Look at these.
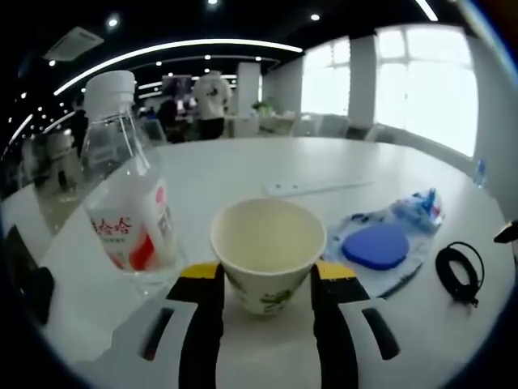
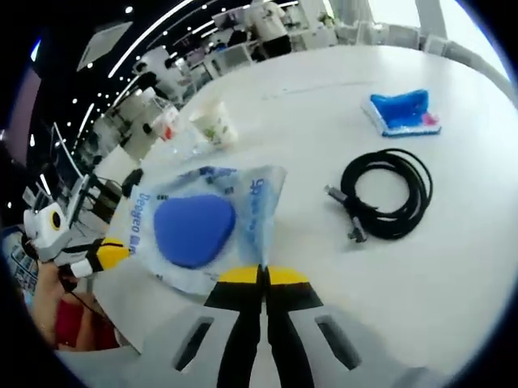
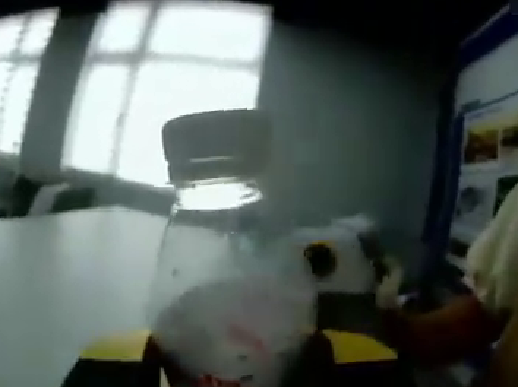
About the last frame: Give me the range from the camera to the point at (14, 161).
252.9 cm.

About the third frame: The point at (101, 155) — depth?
253.3 cm.

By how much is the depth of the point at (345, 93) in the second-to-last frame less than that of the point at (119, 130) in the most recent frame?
224.4 cm.

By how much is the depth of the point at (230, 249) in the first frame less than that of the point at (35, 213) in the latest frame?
109.2 cm.

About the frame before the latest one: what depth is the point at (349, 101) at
26.2 cm.

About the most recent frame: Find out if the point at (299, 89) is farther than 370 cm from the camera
Nope.

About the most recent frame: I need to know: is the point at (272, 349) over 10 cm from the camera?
Nope.

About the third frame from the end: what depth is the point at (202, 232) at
20.7 cm.

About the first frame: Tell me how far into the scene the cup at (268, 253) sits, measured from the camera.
12.7 cm.

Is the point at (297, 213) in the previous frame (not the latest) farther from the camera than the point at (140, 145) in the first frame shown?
Yep.

